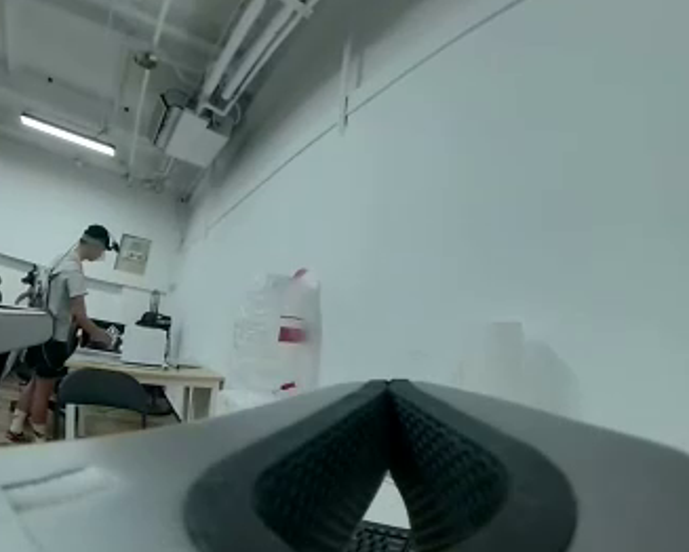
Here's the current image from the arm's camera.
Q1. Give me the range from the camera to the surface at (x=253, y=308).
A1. 4.1 feet

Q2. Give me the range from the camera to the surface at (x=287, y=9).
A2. 4.7 feet

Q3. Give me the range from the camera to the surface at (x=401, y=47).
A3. 4.2 feet

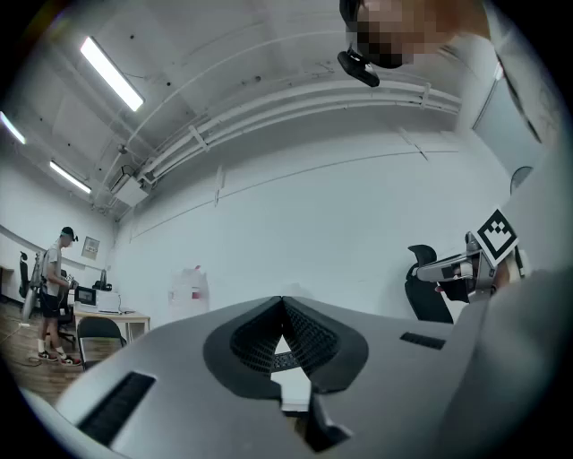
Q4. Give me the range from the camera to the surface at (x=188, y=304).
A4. 2.9 feet

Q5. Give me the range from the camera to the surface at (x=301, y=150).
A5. 4.9 feet

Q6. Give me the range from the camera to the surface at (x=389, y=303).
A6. 2.4 feet

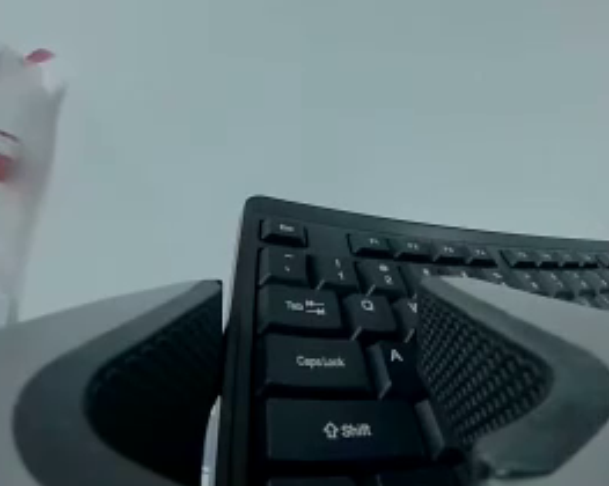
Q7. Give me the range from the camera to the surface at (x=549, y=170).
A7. 1.9 feet

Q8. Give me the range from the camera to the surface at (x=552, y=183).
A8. 1.9 feet

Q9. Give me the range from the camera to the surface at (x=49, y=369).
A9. 0.2 feet

